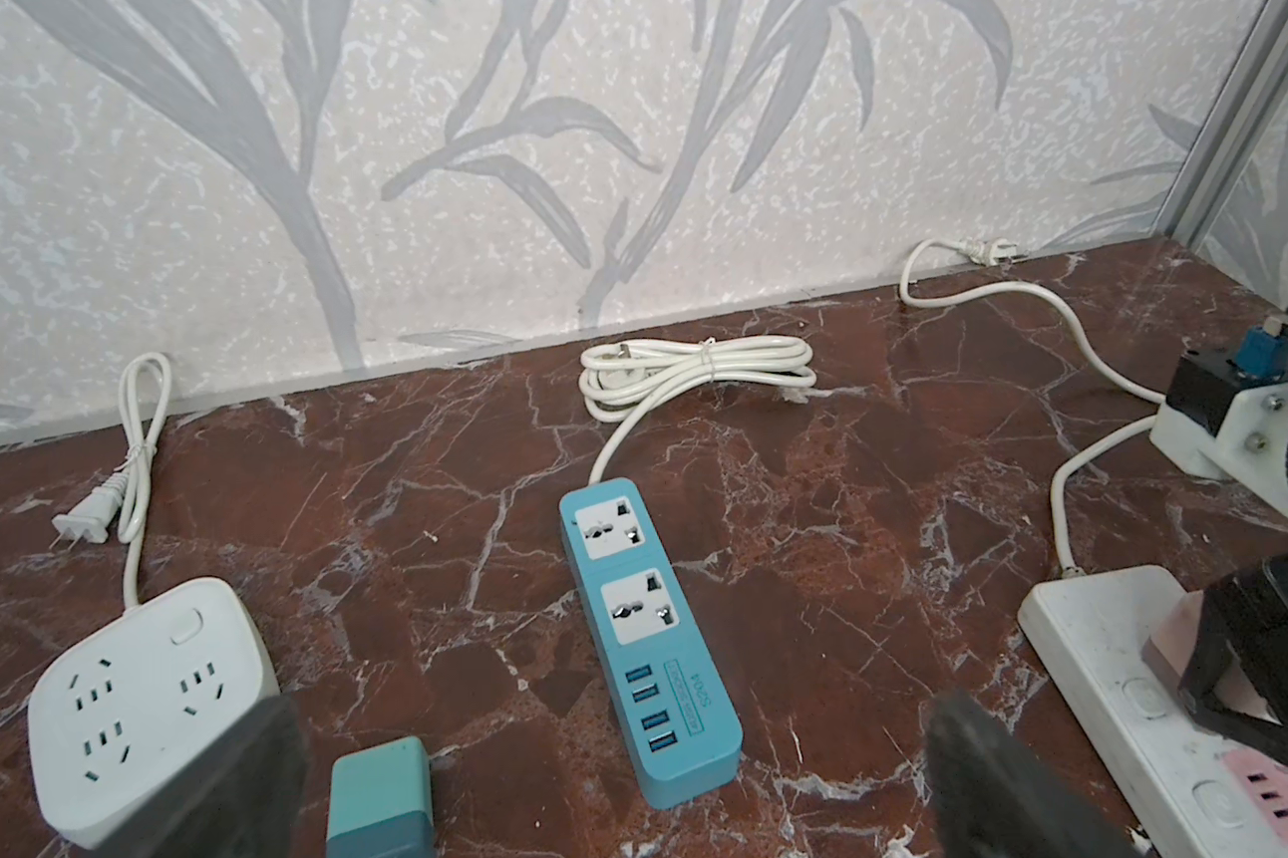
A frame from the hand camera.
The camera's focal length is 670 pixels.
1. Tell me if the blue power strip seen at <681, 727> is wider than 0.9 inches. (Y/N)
Y.
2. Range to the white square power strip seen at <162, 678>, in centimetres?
33.5 centimetres.
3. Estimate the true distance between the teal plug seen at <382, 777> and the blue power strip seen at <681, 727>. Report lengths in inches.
5.4 inches.
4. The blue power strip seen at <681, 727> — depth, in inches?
12.2 inches.
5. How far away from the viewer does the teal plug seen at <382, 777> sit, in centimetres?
30.3 centimetres.
